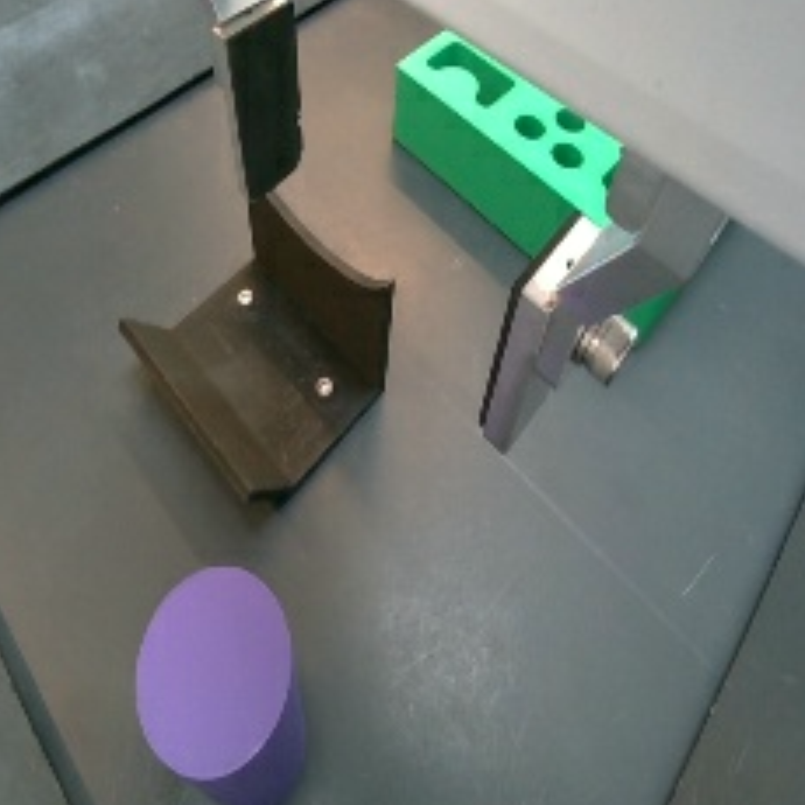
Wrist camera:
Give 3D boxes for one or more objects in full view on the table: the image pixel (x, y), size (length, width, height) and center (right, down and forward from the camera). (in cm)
1. black plastic bracket: [285, 358]; [11.9, 10.5, 6.0]; [-8.6, -2.8, 31.2] cm

